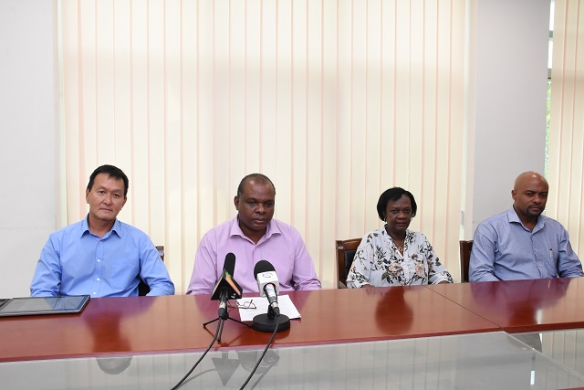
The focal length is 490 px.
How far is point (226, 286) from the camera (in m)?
1.593
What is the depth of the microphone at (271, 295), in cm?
163.3
